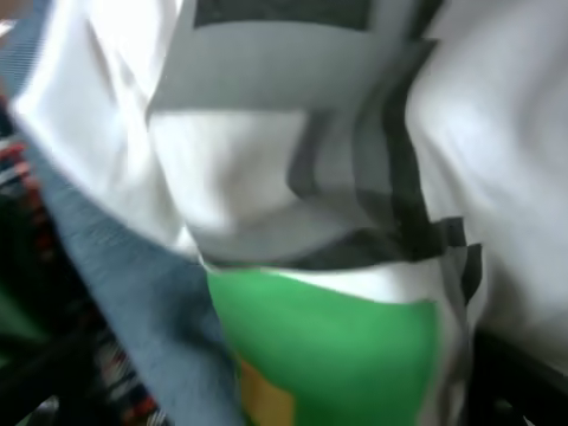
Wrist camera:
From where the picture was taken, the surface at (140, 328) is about 11.9 centimetres away.
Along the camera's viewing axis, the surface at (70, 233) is 11.4 centimetres out.
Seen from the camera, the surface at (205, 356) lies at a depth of 11.7 centimetres.
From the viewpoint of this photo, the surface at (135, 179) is 8.8 centimetres away.
